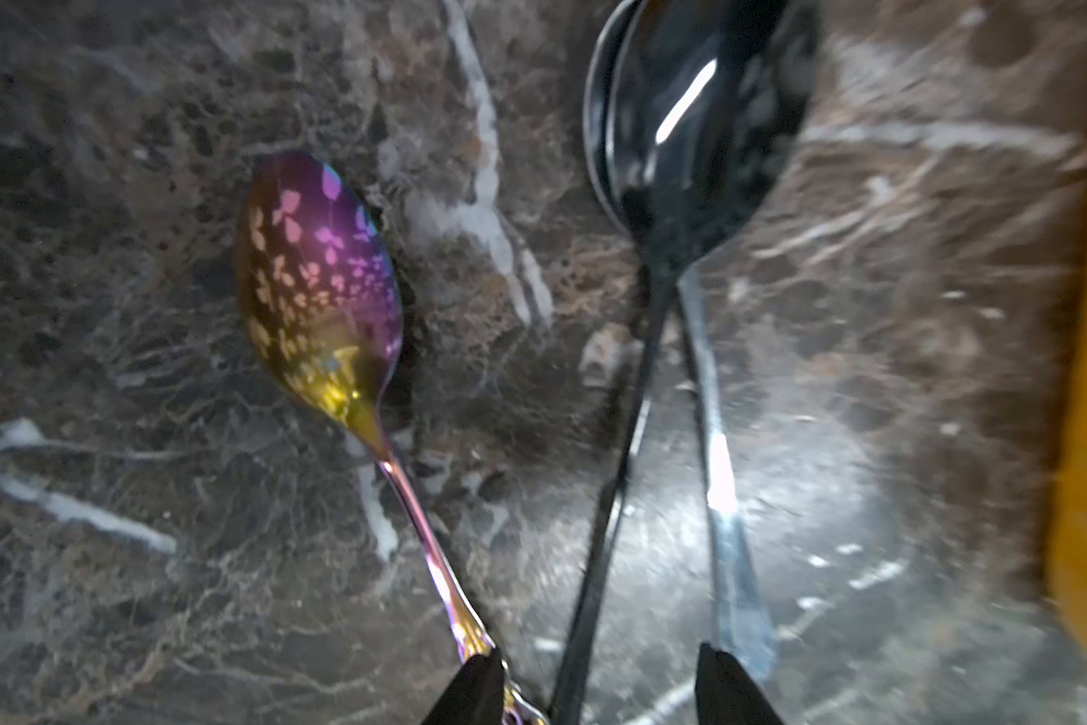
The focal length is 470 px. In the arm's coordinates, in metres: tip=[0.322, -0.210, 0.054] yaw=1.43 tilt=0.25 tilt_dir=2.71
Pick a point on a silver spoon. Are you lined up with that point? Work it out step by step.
Silver spoon: pixel (720, 492)
Where the gripper would land: (581, 564)
Offset right in the picture ≈ 0.039 m
Offset up in the picture ≈ 0.020 m
Picture right, in the arm's axes = (cos(yaw), sin(yaw)) = (cos(1.43), sin(1.43)) = (0.140, 0.990)
Picture up, in the arm's axes = (-sin(yaw), cos(yaw)) = (-0.990, 0.140)
Move = offset right × picture right + offset up × picture up = 0.039 × (0.140, 0.990) + 0.020 × (-0.990, 0.140) = (-0.014, 0.041) m
Goal = tip + move = (0.322, -0.210) + (-0.014, 0.041) = (0.308, -0.169) m
Distance to move = √((-0.014)² + 0.041²) = 0.043 m
Lined up (within 0.02 m)? 0.043 ≥ 0.02, so no
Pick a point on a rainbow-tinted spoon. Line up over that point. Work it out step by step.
Rainbow-tinted spoon: pixel (317, 291)
Where the gripper would land: (581, 564)
Offset right in the picture ≈ -0.055 m
Offset up in the picture ≈ 0.070 m
Picture right, in the arm's axes = (cos(yaw), sin(yaw)) = (cos(1.43), sin(1.43)) = (0.140, 0.990)
Picture up, in the arm's axes = (-sin(yaw), cos(yaw)) = (-0.990, 0.140)
Move = offset right × picture right + offset up × picture up = -0.055 × (0.140, 0.990) + 0.070 × (-0.990, 0.140) = (-0.077, -0.045) m
Goal = tip + move = (0.322, -0.210) + (-0.077, -0.045) = (0.245, -0.255) m
Distance to move = √((-0.077)² + (-0.045)²) = 0.089 m
Lined up already (within 0.02 m)? 0.089 ≥ 0.02, so no
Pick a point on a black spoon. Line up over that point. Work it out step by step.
Black spoon: pixel (689, 153)
Where the gripper would land: (581, 564)
Offset right in the picture ≈ 0.020 m
Offset up in the picture ≈ 0.094 m
Picture right, in the arm's axes = (cos(yaw), sin(yaw)) = (cos(1.43), sin(1.43)) = (0.140, 0.990)
Picture up, in the arm's axes = (-sin(yaw), cos(yaw)) = (-0.990, 0.140)
Move = offset right × picture right + offset up × picture up = 0.020 × (0.140, 0.990) + 0.094 × (-0.990, 0.140) = (-0.090, 0.033) m
Goal = tip + move = (0.322, -0.210) + (-0.090, 0.033) = (0.232, -0.177) m
Distance to move = √((-0.090)² + 0.033²) = 0.096 m
Lined up already (within 0.02 m)? 0.096 ≥ 0.02, so no
